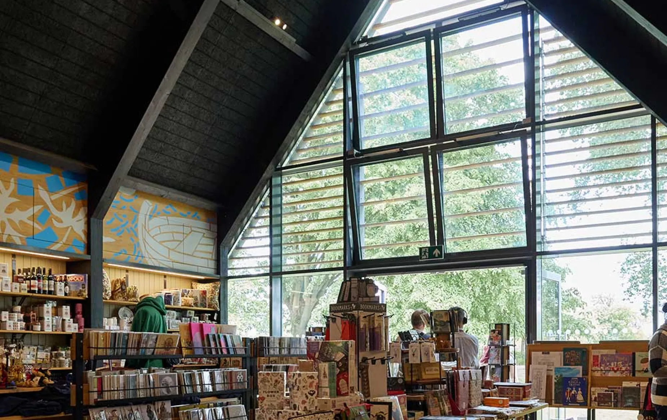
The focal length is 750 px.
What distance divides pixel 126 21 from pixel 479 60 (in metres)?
4.59

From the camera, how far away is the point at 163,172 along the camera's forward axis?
10.7 metres

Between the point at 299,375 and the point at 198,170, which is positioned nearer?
the point at 299,375

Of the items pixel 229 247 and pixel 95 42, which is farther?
pixel 229 247

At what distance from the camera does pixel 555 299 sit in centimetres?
931

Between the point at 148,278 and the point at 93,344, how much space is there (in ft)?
14.1

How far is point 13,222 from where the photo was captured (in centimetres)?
845

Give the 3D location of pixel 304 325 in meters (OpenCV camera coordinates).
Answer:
(-0.44, 1.74, 11.29)

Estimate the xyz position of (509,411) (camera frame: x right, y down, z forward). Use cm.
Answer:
(135, 155, 576)

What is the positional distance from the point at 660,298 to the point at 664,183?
133cm

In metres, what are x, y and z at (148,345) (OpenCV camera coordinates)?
(-1.76, 1.30, 7.14)

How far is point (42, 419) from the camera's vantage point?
6805 millimetres

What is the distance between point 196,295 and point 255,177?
80.1 inches

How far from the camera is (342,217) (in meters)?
11.0

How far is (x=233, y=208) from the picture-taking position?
11875mm

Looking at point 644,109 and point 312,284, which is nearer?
point 644,109

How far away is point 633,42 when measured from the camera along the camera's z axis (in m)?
8.55

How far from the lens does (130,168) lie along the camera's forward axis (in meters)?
10.0

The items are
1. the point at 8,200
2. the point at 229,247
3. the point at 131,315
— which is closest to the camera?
the point at 8,200

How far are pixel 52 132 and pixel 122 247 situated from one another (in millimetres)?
1850

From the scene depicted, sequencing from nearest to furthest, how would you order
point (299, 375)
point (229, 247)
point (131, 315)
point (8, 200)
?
point (299, 375)
point (8, 200)
point (131, 315)
point (229, 247)

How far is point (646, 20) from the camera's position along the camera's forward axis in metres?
6.04

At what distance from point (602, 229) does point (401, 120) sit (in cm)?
314
